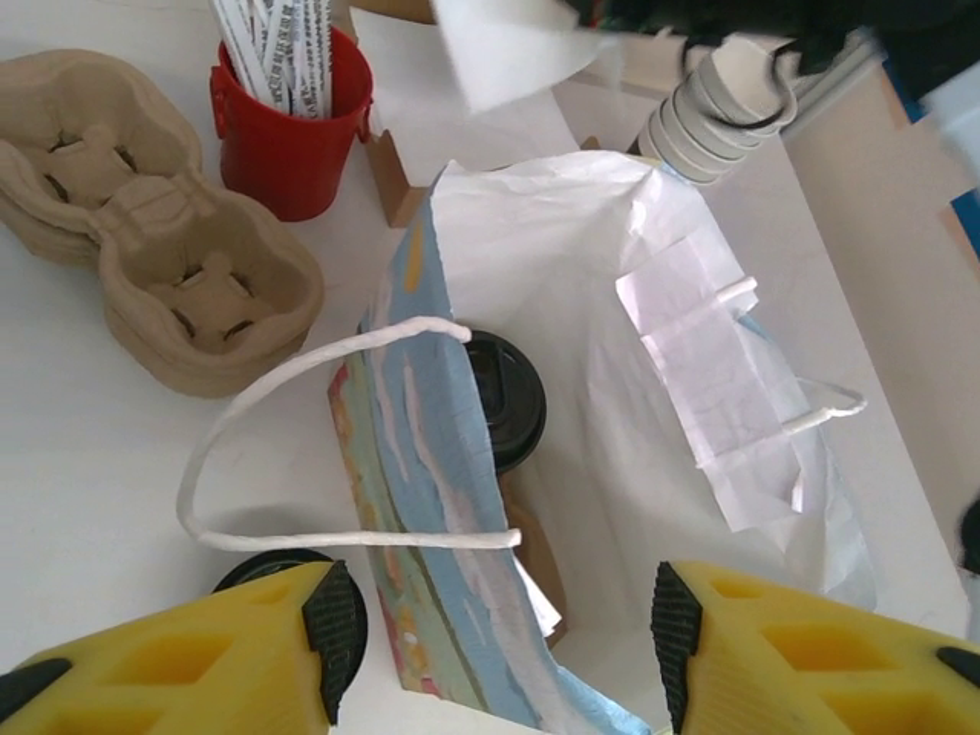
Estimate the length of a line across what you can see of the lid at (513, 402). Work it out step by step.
Physical size ≈ 7.1 cm
Edges: (497, 336), (526, 455)
Apparent size = √((526 - 497)² + (455 - 336)²) = 122 px
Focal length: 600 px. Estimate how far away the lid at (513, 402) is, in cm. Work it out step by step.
Distance = focal length · physical size / apparent size = 600 · 7.1 / 122 = 34.9 cm
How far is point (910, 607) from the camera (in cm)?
60.1
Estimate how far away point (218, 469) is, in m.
0.390
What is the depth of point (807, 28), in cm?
28.2
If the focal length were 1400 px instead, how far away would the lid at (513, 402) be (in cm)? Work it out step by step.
Distance = focal length · physical size / apparent size = 1400 · 7.1 / 122 = 81.5 cm
